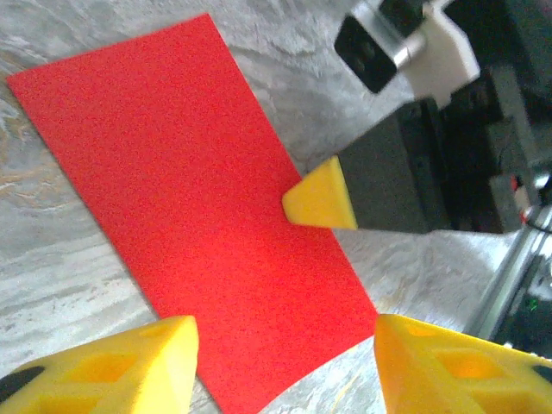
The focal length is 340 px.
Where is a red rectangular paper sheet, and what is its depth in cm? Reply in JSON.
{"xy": [152, 121], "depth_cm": 17.0}
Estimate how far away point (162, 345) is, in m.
0.073
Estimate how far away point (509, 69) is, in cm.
13.2
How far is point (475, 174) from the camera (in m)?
0.142
